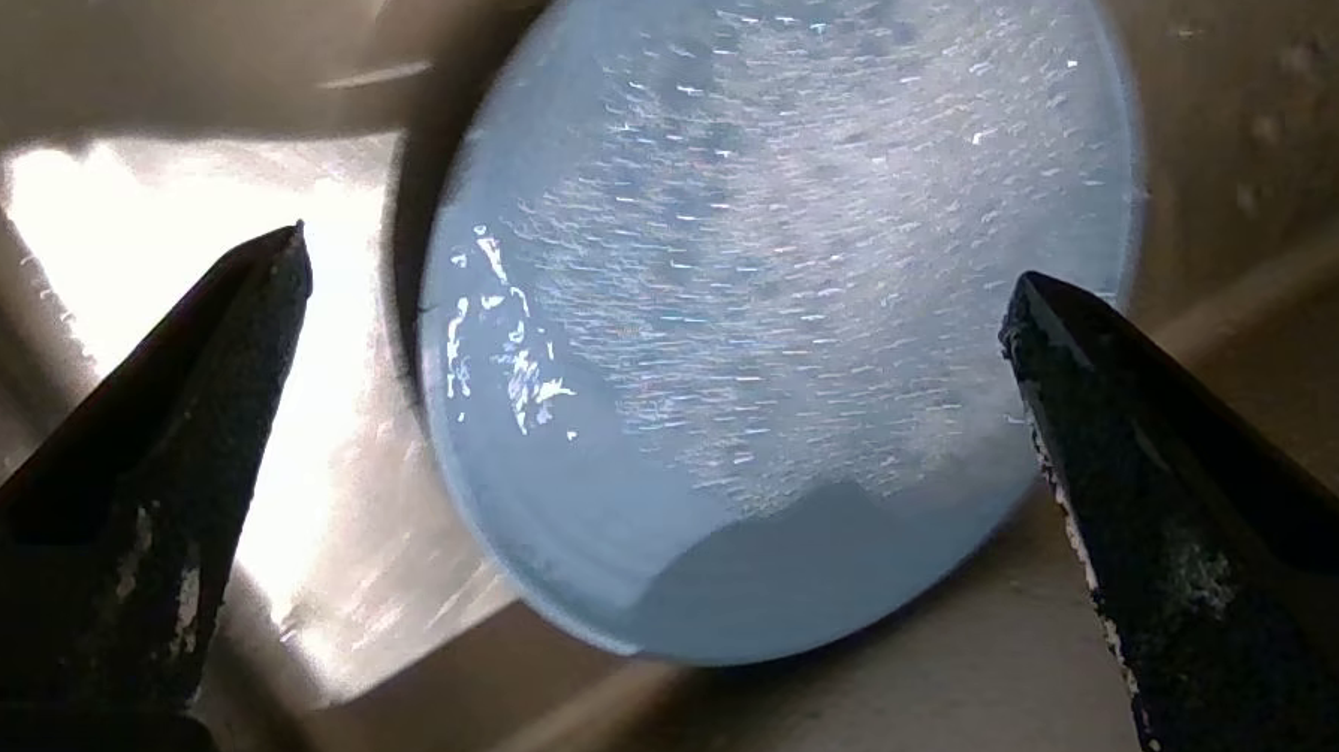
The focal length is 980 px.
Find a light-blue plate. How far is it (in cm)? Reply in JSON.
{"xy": [792, 260], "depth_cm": 24.0}
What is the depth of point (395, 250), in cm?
21.9
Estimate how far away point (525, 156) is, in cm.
20.7
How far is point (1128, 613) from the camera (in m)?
0.092
